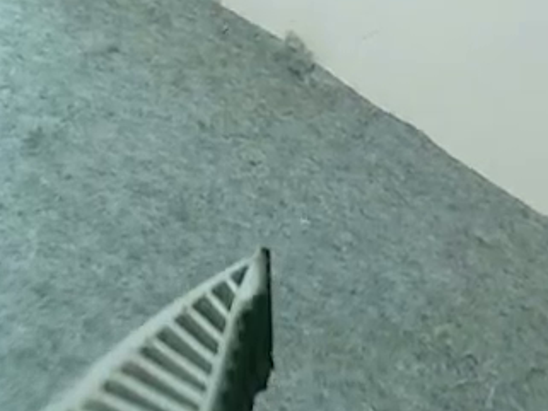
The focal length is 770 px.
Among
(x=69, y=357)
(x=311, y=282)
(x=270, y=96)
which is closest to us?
(x=69, y=357)

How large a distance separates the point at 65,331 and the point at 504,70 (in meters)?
0.31

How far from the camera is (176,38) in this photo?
469 millimetres

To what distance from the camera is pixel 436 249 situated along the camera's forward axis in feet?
1.42

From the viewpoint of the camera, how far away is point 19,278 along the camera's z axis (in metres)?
0.32

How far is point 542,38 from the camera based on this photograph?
45.7cm

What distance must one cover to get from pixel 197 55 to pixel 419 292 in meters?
0.19

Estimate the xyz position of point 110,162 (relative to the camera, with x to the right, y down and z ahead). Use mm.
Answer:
(-78, -21, 380)

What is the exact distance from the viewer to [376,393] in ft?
1.15

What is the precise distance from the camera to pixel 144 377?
0.10 m

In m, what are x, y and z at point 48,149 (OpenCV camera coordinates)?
(-0.103, -0.026, 0.371)

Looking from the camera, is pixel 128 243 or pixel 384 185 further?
pixel 384 185

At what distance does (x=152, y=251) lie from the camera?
0.35 metres

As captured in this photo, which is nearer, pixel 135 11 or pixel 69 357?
pixel 69 357

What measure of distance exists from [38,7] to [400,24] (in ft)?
0.73

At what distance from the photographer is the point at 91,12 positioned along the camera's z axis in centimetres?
45.3

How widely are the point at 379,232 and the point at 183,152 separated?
0.376 ft

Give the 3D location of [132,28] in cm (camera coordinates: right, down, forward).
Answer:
(-8.2, -10.4, 45.8)

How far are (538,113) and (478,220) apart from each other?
8.6 cm

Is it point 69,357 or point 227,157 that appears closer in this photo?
point 69,357

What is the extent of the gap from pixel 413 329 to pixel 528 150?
182 mm

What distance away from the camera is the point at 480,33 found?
18.76 inches

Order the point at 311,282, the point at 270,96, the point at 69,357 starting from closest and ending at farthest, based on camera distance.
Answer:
the point at 69,357, the point at 311,282, the point at 270,96
